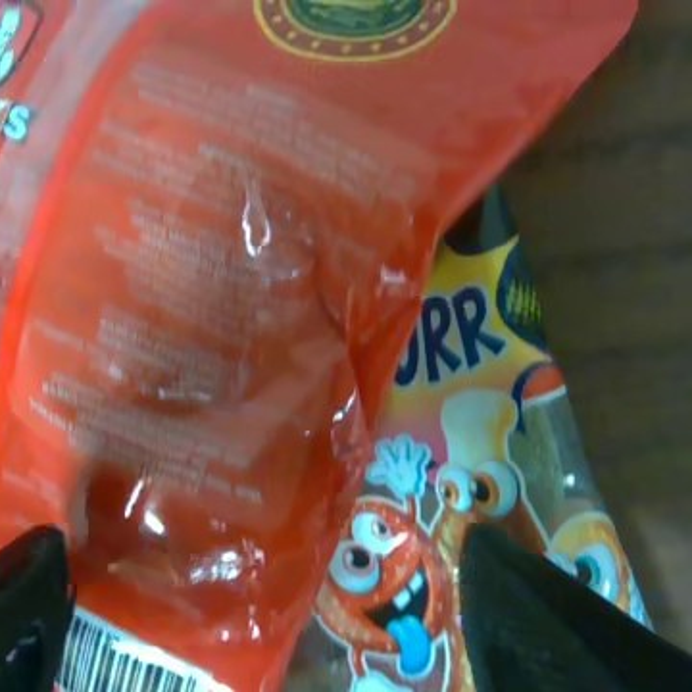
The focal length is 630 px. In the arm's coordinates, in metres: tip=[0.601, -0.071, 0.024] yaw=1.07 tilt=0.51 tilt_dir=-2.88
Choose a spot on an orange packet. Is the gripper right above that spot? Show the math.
Orange packet: at (225, 156)
Where the gripper would land: (254, 571)
Error right in the image ≈ -0.001 m
Error up in the image ≈ 0.061 m
Image right, in the arm's axes = (cos(yaw), sin(yaw)) = (cos(1.07), sin(1.07)) = (0.480, 0.877)
Image up, in the arm's axes = (-sin(yaw), cos(yaw)) = (-0.877, 0.480)
Move = error right × image right + error up × image up = -0.001 × (0.480, 0.877) + 0.061 × (-0.877, 0.480) = (-0.054, 0.028) m
Target = tip + move = (0.601, -0.071) + (-0.054, 0.028) = (0.547, -0.043) m
Distance to move = √((-0.054)² + 0.028²) = 0.061 m
Lined up (within 0.02 m)? 0.061 ≥ 0.02, so no
